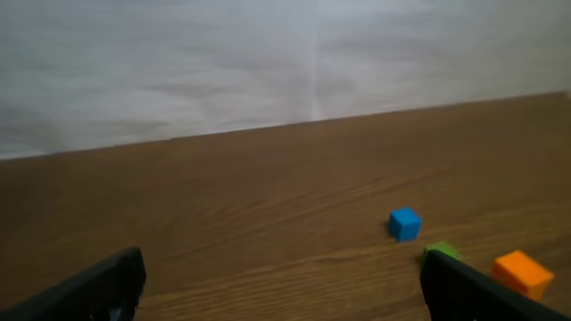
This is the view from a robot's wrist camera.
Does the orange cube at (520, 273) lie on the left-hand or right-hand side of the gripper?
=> right
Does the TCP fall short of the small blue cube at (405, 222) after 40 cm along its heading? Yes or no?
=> no
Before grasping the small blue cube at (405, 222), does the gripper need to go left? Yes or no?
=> no
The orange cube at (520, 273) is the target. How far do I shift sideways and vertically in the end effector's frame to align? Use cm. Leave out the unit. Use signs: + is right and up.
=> (20.1, -12.3)
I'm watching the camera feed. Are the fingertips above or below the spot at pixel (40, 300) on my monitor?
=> above
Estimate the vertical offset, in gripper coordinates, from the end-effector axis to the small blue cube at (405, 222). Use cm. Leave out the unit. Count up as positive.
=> -13.9
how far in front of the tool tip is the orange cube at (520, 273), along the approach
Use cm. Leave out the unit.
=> 12.1
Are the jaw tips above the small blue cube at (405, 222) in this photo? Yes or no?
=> no
